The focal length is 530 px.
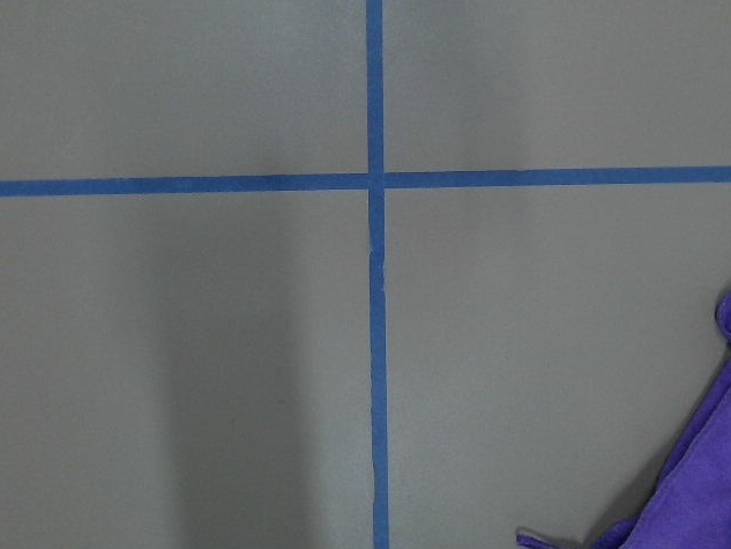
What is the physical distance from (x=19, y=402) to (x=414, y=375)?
0.828 ft

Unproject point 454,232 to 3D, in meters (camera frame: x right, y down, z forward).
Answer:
(0.055, -0.026, 0.332)

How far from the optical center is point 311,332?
336 mm

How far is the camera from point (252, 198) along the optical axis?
1.090ft

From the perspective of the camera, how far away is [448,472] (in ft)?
1.113

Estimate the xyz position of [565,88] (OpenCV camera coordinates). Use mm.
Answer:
(122, -114, 326)

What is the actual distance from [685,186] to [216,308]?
0.987 ft

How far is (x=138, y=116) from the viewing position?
331mm

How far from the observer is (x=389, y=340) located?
336mm

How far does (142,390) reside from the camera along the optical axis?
0.339 metres

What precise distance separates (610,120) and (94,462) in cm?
38.9

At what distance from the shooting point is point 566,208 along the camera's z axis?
330 mm

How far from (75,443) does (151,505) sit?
0.063 metres

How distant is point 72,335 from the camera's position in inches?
13.31

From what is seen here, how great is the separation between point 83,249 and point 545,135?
296 mm

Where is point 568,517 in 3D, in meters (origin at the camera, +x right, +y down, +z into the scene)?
(0.130, 0.155, 0.341)

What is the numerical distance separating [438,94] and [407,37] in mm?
39

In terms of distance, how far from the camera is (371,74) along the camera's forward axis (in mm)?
327
